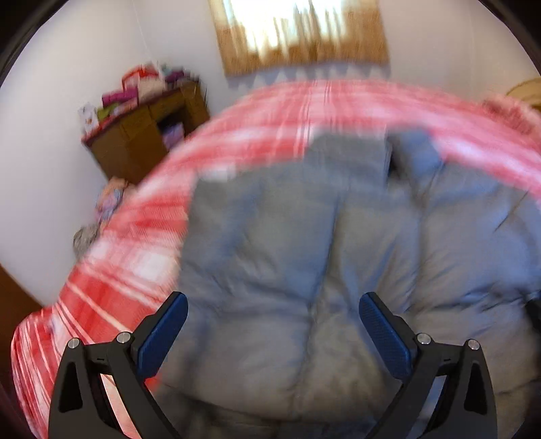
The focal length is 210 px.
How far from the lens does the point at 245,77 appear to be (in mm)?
1561

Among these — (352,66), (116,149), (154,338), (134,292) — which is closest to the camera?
(154,338)

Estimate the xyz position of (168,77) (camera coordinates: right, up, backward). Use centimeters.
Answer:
(-97.6, 146.6, -136.6)

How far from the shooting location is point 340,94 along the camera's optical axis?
2.028 feet

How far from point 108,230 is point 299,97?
2.391 ft

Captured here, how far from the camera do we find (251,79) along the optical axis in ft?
5.17

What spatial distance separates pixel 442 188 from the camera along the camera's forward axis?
17.1 cm

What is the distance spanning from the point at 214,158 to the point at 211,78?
6.258ft

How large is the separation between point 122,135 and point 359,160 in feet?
4.78

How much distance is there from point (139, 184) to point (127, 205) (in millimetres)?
1219

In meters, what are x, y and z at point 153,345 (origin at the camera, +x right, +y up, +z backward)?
(-0.049, -0.047, -0.067)

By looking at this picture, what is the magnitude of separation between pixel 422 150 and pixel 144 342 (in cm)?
31.4

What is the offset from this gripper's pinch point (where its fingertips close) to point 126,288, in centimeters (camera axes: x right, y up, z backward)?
(-17.3, -3.1, -6.9)

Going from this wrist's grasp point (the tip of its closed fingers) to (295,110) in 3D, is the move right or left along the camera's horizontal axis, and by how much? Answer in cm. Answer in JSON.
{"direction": "right", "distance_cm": 6.8}

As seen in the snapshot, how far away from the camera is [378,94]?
0.59m

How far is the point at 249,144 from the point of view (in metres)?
0.39

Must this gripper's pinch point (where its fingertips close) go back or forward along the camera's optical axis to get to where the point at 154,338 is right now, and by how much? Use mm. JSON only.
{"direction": "back", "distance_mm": 61}

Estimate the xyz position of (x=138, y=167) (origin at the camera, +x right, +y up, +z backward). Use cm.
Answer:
(-93.0, 45.5, -118.2)

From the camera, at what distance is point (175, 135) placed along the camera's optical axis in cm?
154.4

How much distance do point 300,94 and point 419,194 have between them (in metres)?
0.74

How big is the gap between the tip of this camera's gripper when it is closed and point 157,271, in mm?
153

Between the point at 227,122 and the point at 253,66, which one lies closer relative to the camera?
the point at 227,122

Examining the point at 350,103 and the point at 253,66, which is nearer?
the point at 350,103

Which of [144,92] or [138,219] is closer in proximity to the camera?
[138,219]

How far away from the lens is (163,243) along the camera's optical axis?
238mm

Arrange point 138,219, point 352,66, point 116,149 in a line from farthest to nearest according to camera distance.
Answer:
point 352,66
point 116,149
point 138,219

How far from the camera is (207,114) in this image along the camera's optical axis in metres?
1.83
